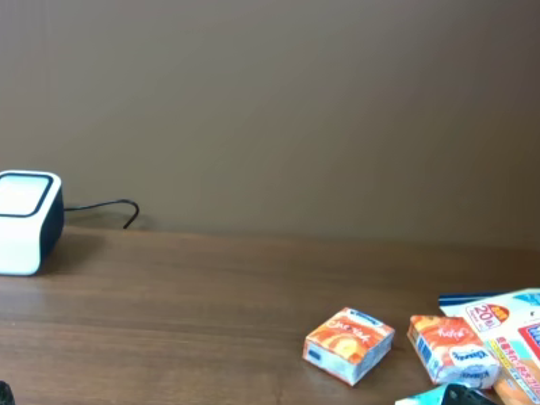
Would the orange box at (347,344) make it through a 3 cm-wide passage? True or false? false
